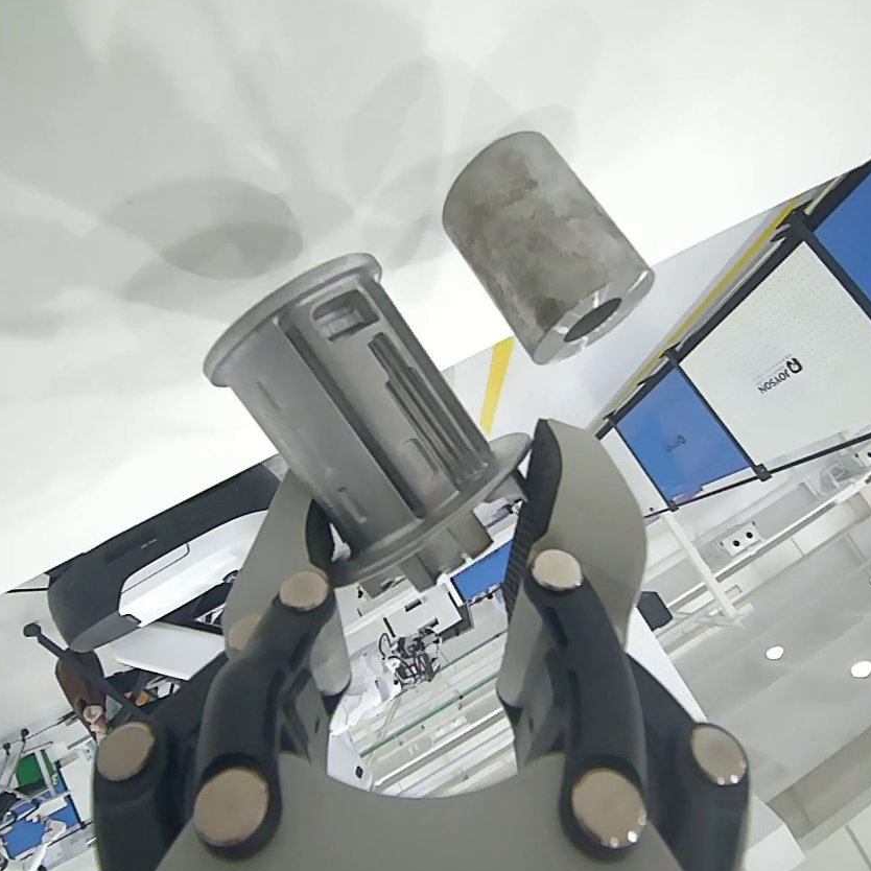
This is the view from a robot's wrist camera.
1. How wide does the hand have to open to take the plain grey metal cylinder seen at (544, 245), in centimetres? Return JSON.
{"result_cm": 3.9}
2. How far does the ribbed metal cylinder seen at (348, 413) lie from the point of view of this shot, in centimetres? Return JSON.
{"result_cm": 9.4}
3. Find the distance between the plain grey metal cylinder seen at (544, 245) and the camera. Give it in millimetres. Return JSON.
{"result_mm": 128}
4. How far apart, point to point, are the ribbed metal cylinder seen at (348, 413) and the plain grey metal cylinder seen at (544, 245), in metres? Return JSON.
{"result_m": 0.071}
